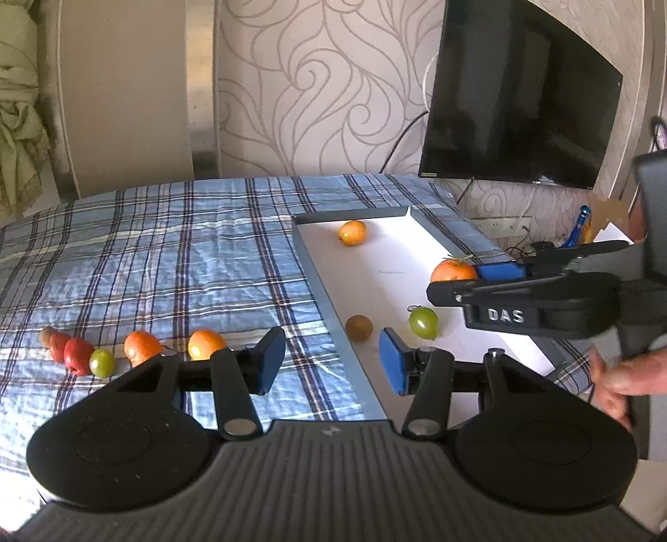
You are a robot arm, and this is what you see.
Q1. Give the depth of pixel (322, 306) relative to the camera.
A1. Around 0.290 meters.

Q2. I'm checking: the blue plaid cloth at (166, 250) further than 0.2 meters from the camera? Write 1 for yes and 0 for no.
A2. 1

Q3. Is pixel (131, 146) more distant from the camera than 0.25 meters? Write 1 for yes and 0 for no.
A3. 1

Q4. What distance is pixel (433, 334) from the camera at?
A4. Around 0.267 meters.

